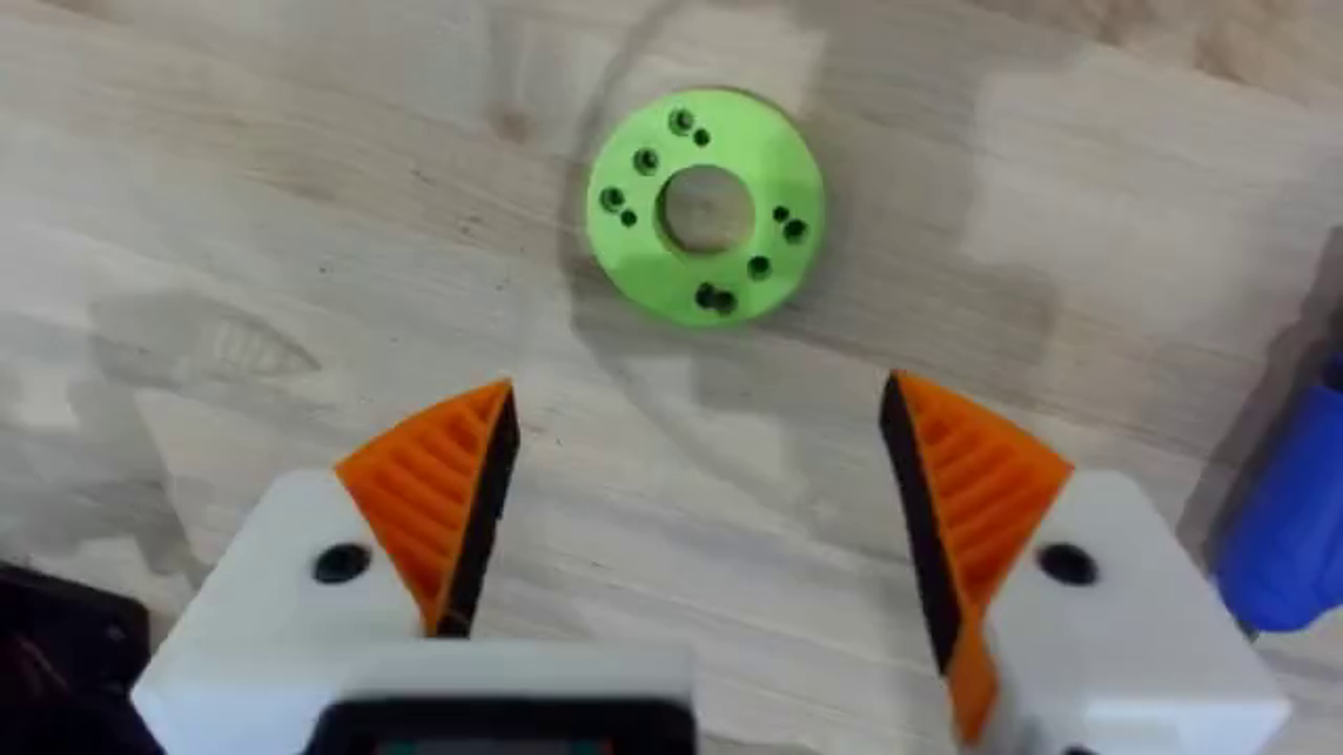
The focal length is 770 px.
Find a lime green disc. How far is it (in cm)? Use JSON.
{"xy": [706, 126], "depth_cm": 27.3}
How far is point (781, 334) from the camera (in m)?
0.318
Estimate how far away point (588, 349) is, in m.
0.329
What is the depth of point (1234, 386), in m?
0.307
